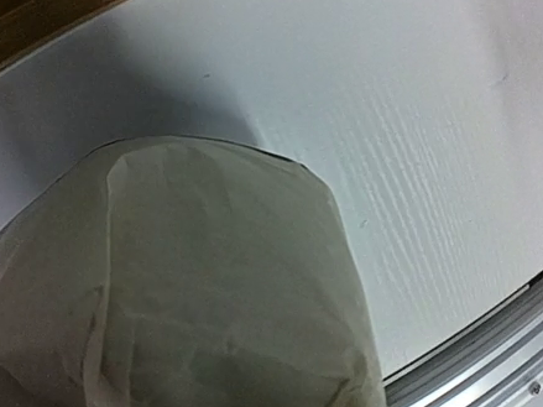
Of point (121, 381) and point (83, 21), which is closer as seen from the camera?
point (121, 381)

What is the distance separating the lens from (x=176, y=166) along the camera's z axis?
0.292ft

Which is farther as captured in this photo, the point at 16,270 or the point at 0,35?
the point at 0,35

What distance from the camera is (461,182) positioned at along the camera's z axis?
23.1 cm

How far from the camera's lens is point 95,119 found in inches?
7.11

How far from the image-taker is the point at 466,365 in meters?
0.259

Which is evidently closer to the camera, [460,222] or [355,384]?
[355,384]

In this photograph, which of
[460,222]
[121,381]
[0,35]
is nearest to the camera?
[121,381]

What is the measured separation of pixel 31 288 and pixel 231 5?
15.9 centimetres

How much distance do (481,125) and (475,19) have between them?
63 millimetres

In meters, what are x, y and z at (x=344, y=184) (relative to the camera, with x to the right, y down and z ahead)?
(0.038, -0.010, 0.214)

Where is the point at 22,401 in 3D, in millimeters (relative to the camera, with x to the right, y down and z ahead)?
(-41, 33, 56)

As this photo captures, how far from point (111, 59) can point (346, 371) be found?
0.550 ft

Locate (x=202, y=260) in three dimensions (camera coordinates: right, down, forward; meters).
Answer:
(-0.012, 0.010, 0.073)

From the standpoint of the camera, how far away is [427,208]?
0.752ft

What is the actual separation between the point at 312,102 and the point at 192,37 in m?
0.065

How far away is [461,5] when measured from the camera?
0.670ft

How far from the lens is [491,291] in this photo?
259 mm

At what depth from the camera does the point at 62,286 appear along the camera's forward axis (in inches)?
2.54

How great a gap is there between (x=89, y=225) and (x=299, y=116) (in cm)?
14.3

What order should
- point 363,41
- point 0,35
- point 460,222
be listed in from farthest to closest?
1. point 460,222
2. point 363,41
3. point 0,35

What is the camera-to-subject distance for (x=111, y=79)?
17.8cm

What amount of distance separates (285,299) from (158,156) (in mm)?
42
